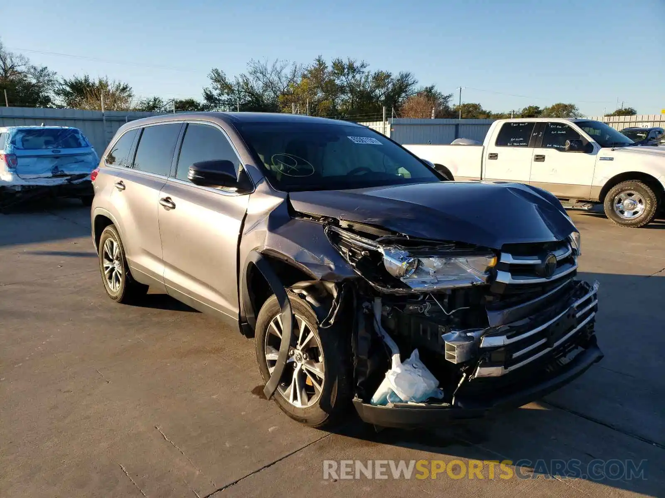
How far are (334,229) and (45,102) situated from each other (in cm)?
4120

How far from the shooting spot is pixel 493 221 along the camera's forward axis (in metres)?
2.92

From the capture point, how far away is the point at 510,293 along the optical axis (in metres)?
2.89

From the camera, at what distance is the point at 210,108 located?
3931cm

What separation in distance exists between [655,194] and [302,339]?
28.7ft

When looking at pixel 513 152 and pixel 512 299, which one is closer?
pixel 512 299

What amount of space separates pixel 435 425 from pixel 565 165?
29.5 ft

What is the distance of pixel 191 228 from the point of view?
13.5 ft

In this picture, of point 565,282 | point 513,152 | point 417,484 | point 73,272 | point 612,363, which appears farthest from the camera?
point 513,152

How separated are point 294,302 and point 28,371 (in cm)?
247

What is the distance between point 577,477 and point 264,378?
1913 millimetres

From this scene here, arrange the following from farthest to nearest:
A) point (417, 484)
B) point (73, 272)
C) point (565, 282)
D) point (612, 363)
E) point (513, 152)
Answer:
point (513, 152) → point (73, 272) → point (612, 363) → point (565, 282) → point (417, 484)

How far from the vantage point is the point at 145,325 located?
5.11m

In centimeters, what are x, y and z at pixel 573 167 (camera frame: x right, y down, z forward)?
(461, -156, 1023)

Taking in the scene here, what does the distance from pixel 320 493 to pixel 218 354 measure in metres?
1.95

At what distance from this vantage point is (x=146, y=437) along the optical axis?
3.23 metres

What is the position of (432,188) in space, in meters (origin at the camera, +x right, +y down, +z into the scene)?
(0.64, -0.39, 3.43)

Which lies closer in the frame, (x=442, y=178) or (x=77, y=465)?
(x=77, y=465)

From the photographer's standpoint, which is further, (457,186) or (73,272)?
(73,272)

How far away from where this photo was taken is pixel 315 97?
4388 cm

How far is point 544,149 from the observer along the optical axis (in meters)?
10.6

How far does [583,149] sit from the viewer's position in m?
10.0

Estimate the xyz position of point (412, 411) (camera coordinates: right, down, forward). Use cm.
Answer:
(40, 82, 269)
